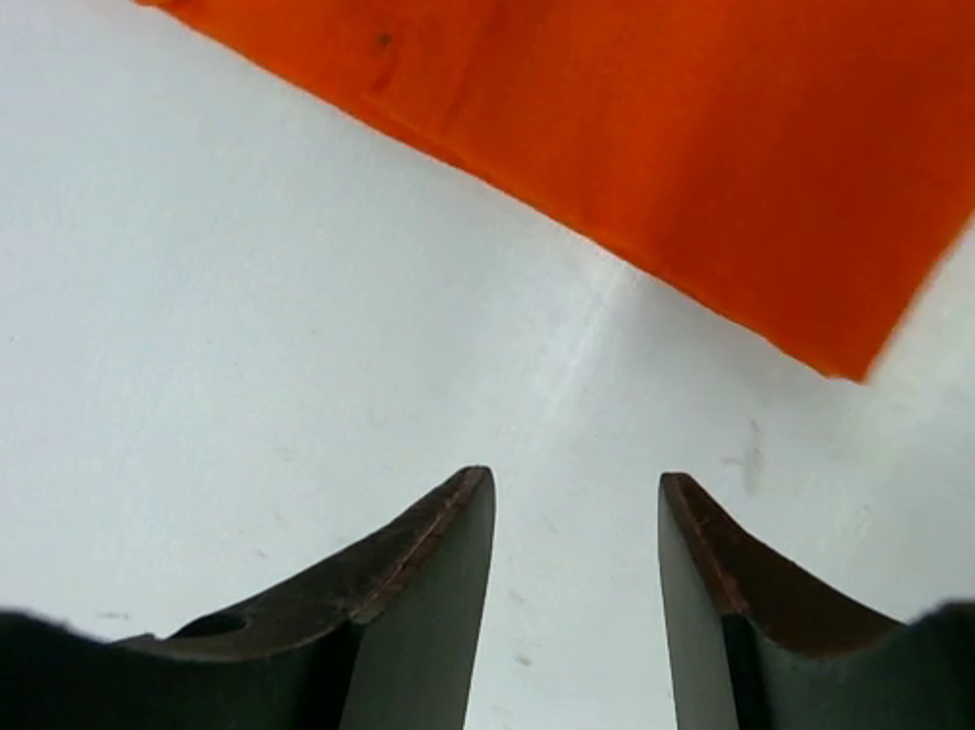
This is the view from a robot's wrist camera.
Question: The gripper must shift which way to line up with the orange cloth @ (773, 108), left or right?
Answer: right

